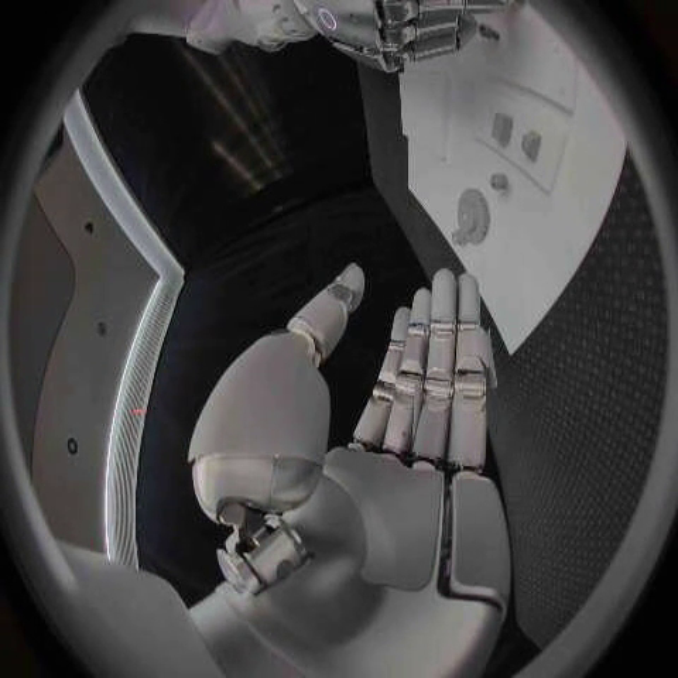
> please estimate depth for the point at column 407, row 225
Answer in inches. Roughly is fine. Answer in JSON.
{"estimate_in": 19}
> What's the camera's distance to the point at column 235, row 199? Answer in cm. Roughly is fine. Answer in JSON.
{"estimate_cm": 128}
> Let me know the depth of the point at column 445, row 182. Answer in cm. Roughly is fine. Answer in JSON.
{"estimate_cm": 25}
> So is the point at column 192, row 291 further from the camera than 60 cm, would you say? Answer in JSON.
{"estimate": true}
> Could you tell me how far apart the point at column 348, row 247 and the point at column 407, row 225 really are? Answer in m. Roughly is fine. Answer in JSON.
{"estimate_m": 0.72}
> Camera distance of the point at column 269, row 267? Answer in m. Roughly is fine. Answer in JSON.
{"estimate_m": 1.27}
